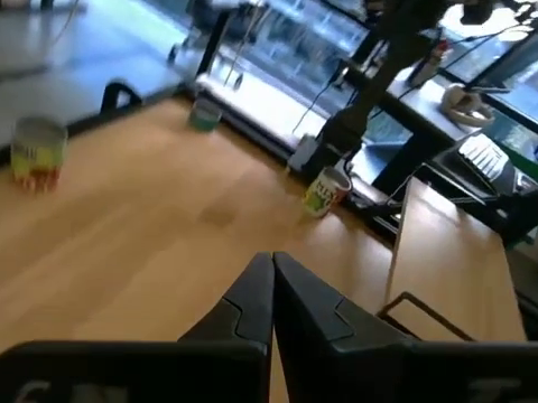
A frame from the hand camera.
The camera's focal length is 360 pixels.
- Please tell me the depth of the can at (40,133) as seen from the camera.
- 0.459 meters
